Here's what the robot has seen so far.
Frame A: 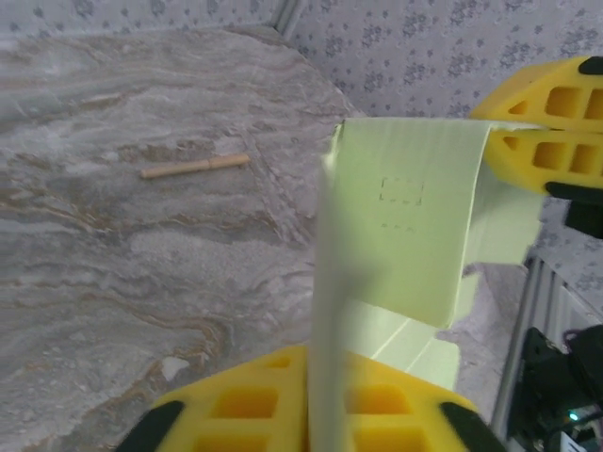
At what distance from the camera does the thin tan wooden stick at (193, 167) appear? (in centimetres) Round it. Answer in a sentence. In this image, the depth of the thin tan wooden stick at (193, 167) is roughly 43 cm.
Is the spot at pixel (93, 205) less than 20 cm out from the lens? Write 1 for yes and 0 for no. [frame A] 0
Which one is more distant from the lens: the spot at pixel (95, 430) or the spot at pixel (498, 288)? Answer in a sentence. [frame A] Measured from the camera, the farther of the spot at pixel (95, 430) and the spot at pixel (498, 288) is the spot at pixel (498, 288).
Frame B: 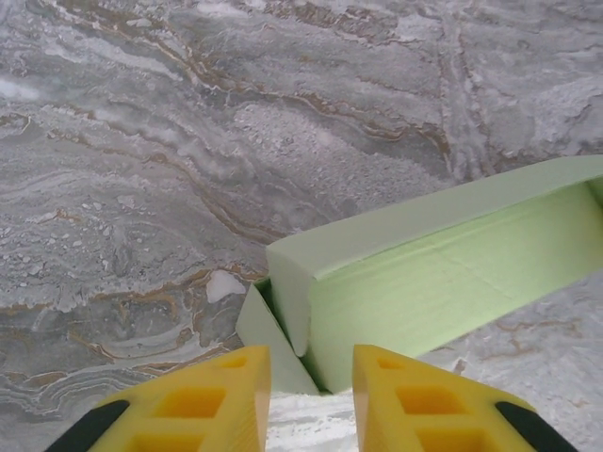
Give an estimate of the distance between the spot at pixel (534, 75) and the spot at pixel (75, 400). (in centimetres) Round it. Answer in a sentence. The estimated distance from the spot at pixel (75, 400) to the spot at pixel (534, 75) is 44 cm.
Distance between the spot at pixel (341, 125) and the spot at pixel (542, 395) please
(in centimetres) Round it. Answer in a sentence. The Euclidean distance from the spot at pixel (341, 125) to the spot at pixel (542, 395) measures 22 cm.
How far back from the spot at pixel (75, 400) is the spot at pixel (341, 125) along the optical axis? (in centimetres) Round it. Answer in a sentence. Along the depth axis, the spot at pixel (341, 125) lies beyond the spot at pixel (75, 400) by 10 cm.
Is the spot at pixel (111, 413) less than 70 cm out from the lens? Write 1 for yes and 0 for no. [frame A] 1
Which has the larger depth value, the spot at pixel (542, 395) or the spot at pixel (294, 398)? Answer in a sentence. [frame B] Between the spot at pixel (542, 395) and the spot at pixel (294, 398), the one lying at greater depth is the spot at pixel (542, 395).
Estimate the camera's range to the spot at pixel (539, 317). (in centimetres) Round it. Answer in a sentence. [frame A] The distance between the lens and the spot at pixel (539, 317) is 61 cm.
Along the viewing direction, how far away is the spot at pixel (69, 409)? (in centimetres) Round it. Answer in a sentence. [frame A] The camera is separated from the spot at pixel (69, 409) by 26 cm.
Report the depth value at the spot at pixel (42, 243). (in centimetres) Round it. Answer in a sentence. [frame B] In camera coordinates, the spot at pixel (42, 243) has a depth of 20 cm.
